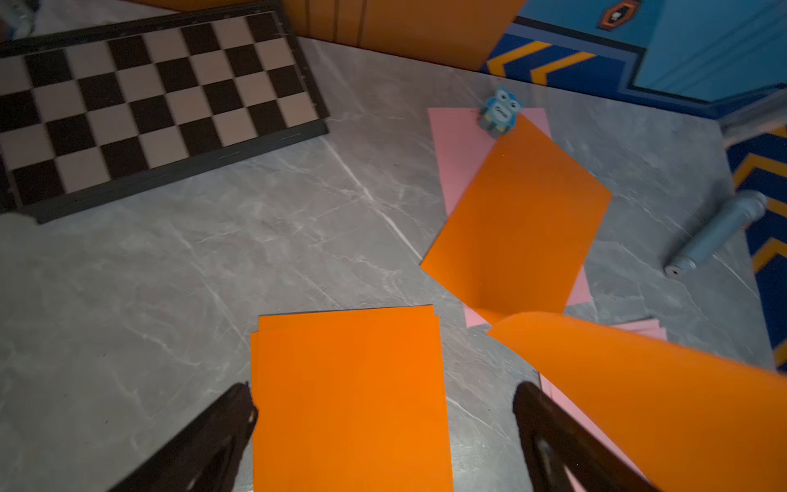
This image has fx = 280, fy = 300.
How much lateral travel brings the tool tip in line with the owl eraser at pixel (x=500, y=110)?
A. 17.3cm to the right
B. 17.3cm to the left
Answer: A. 17.3cm to the right
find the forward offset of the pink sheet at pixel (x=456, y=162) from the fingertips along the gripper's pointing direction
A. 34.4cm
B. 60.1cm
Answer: A. 34.4cm
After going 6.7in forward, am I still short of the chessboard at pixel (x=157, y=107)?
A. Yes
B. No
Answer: A. Yes
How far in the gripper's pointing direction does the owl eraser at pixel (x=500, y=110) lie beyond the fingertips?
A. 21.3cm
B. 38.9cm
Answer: B. 38.9cm
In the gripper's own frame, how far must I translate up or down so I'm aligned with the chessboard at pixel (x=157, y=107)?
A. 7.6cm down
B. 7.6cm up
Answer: B. 7.6cm up
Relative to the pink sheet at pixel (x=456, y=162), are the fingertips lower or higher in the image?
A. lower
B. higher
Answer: A. lower
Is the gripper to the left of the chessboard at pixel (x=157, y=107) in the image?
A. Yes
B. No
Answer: B. No
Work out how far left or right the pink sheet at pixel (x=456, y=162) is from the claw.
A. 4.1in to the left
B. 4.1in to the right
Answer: B. 4.1in to the right
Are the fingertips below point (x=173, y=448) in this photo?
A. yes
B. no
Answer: B. no
